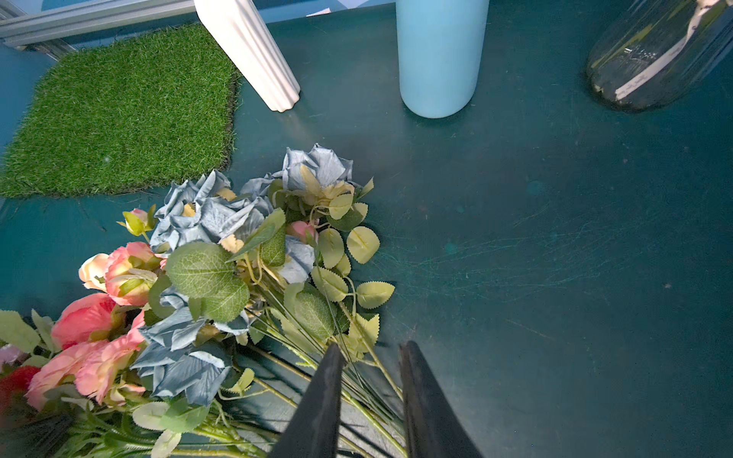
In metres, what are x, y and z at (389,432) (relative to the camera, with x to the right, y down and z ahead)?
(0.023, 0.197, 0.251)

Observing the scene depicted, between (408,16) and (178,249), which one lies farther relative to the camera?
(408,16)

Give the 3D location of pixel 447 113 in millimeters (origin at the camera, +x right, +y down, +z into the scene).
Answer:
(105, -124, 332)

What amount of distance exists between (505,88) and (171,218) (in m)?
0.406

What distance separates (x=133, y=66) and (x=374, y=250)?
0.618 meters

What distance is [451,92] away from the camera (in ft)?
0.994

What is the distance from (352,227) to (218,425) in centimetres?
24.1

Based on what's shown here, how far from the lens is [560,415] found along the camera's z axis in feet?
0.764

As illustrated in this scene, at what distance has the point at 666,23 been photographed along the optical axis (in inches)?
8.71

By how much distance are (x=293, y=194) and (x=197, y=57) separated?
1.354 ft

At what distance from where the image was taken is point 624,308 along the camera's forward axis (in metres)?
0.248

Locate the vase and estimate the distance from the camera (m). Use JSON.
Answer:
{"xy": [667, 51], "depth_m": 0.224}

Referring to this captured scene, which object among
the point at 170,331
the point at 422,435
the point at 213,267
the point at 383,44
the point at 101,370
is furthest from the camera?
the point at 383,44

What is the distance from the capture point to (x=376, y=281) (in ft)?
0.985

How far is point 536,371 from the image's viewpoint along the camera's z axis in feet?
0.808

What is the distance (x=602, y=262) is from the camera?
263 millimetres

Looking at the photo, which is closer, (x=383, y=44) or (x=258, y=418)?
(x=258, y=418)

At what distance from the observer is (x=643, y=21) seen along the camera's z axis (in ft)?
0.794
